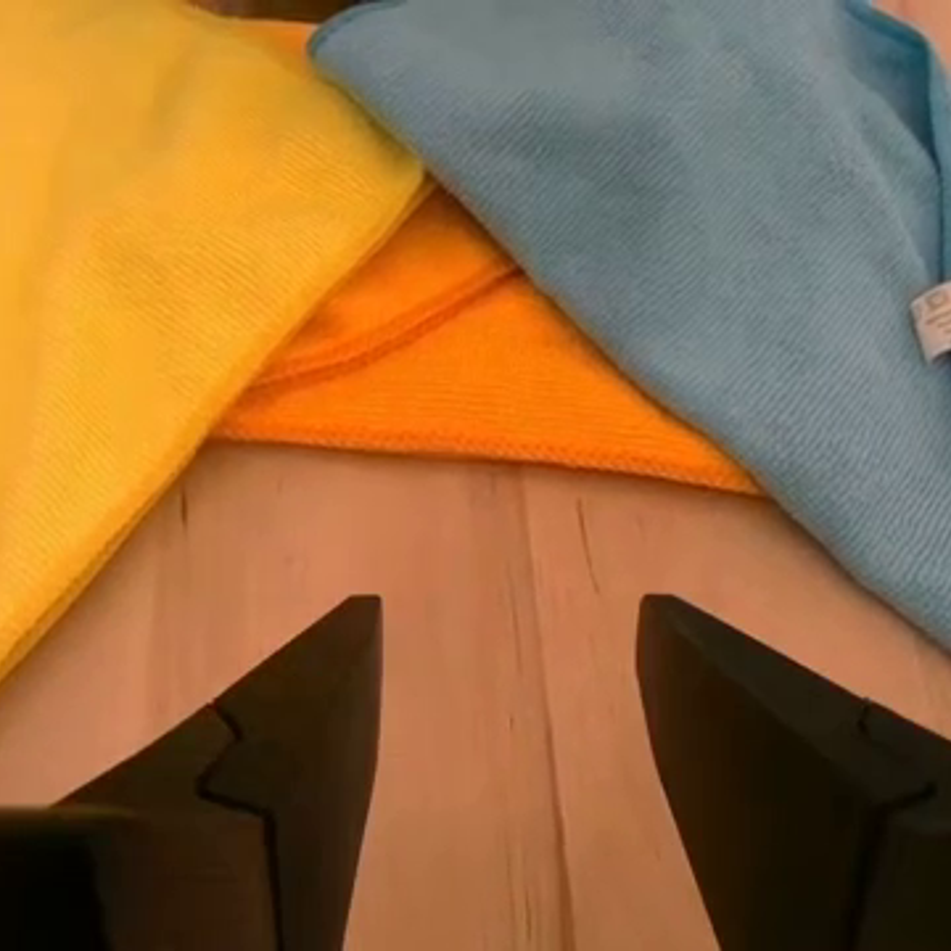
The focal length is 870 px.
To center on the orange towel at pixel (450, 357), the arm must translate left.
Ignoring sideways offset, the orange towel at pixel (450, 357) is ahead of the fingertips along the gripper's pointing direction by 13.6 cm.
